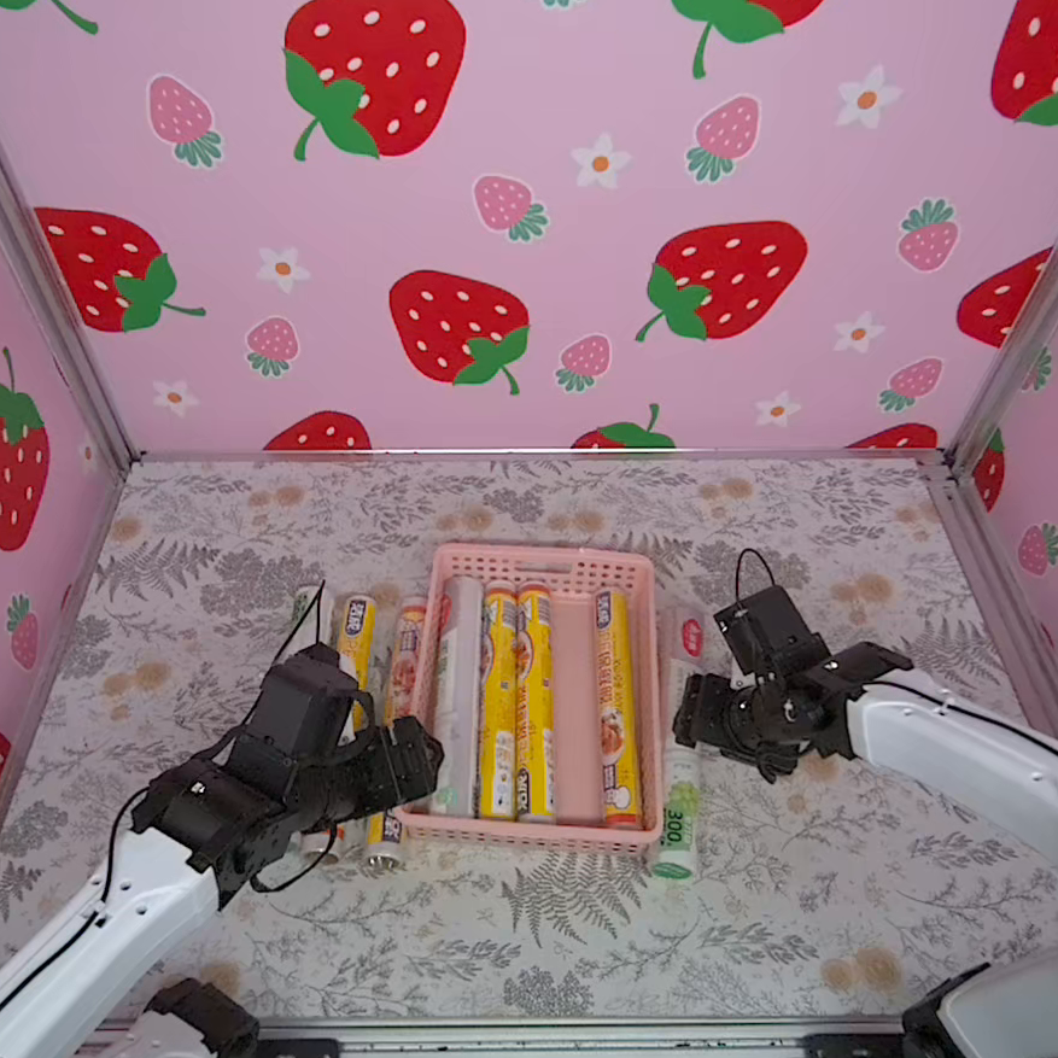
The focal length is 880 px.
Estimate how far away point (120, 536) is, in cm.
114.9
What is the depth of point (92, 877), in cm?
51.0
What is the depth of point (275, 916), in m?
0.85
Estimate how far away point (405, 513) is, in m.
1.17
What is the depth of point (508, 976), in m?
0.81
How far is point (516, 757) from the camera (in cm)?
92.6
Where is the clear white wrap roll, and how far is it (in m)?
(462, 605), 1.035 m
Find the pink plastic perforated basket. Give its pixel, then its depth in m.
(424, 831), 0.868 m
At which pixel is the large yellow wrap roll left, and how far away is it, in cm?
(386, 835), 86.2 cm
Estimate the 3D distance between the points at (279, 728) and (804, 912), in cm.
55.7
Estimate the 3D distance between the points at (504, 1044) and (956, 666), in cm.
65.4
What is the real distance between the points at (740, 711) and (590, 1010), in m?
0.30
